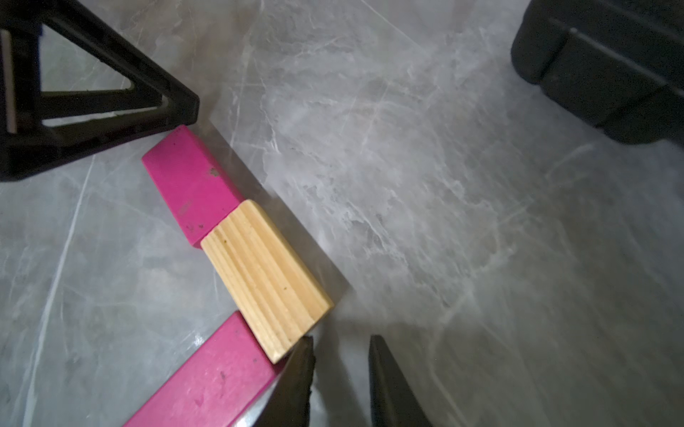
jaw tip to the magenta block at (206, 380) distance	5.2 cm.
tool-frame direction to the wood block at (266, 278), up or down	Up.
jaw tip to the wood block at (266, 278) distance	4.0 cm.
